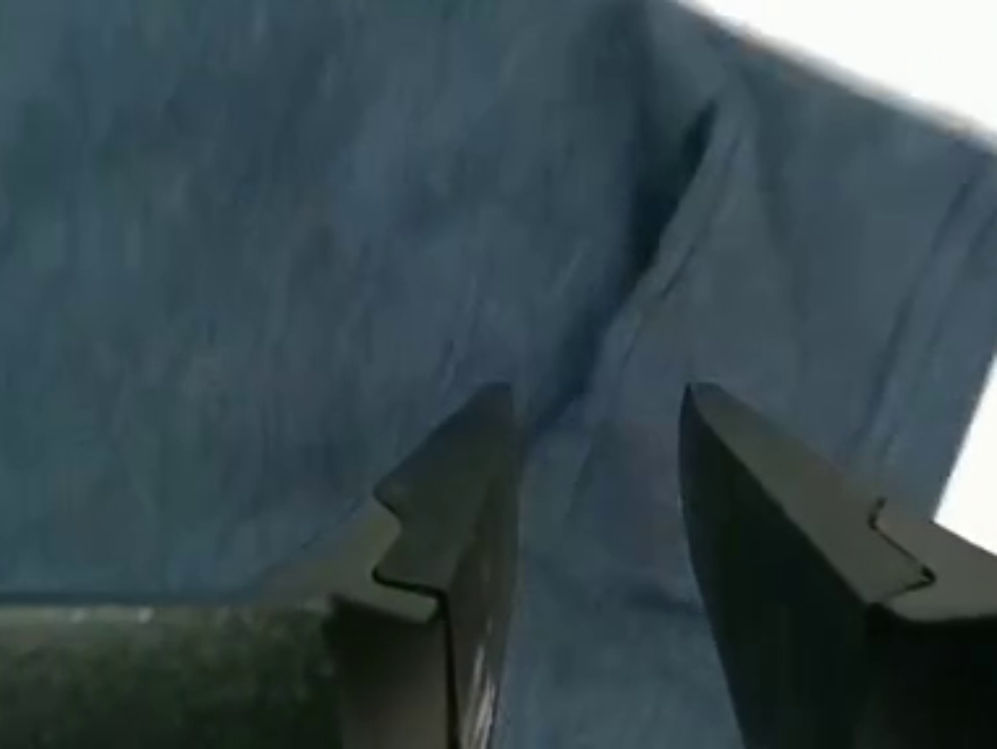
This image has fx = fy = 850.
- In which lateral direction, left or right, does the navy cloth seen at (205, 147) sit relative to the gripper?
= left
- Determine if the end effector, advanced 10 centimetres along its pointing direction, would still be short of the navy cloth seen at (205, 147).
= No
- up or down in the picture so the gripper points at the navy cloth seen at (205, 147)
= up
